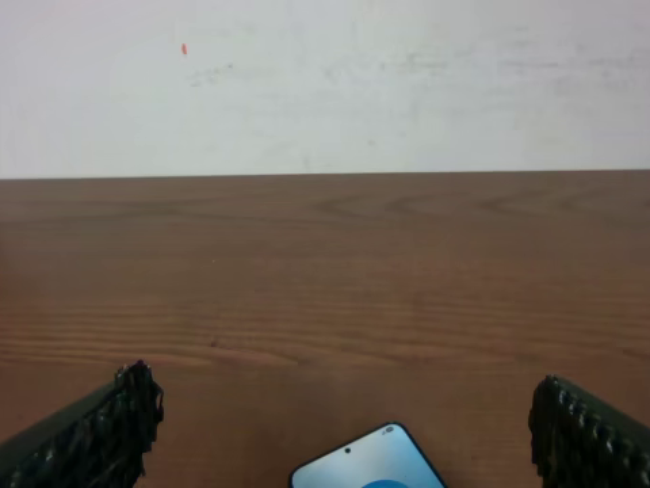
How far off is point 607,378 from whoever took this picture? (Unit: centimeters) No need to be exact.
~29cm.
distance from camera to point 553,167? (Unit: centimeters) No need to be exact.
~60cm.
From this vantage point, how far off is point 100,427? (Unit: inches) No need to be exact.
~3in.
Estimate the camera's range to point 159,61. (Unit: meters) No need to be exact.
~0.55m.
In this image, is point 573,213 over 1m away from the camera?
No.
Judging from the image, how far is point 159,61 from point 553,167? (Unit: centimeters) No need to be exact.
~54cm.
